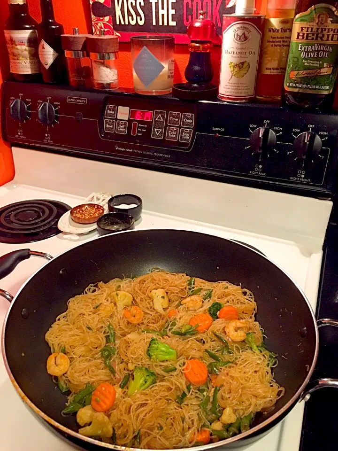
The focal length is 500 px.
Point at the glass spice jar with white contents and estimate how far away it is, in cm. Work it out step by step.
Pixel: (103, 60)
Opposite edges: (101, 30), (106, 89)
Size in the image = √((106 − 101)² + (89 − 30)²) = 59 px
Real size ≈ 10.4 cm
Depth = focal length × real size / size in the image = 500 × 10.4 / 59 = 88.1 cm
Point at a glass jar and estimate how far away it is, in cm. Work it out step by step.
Pixel: (153, 64)
Opposite edges: (152, 35), (154, 95)
Size in the image = √((154 − 152)² + (95 − 35)²) = 60 px
Real size ≈ 9.9 cm
Depth = focal length × real size / size in the image = 500 × 9.9 / 60 = 82.5 cm
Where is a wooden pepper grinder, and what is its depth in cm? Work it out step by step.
Pixel: (199, 61)
Opposite edges: (194, 99), (204, 11)
Size in the image = √((204 − 194)² + (99 − 11)²) = 89 px
Real size ≈ 14.6 cm
Depth = focal length × real size / size in the image = 500 × 14.6 / 89 = 82.0 cm
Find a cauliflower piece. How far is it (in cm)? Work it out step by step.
Pixel: (98, 426)
Opposite edges: (79, 431), (111, 423)
Size in the image = √((111 − 79)² + (431 − 423)²) = 33 px
Real size ≈ 3.9 cm
Depth = focal length × real size / size in the image = 500 × 3.9 / 33 = 59.1 cm
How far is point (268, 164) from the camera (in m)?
0.789
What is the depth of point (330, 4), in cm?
68.5
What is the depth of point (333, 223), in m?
0.818
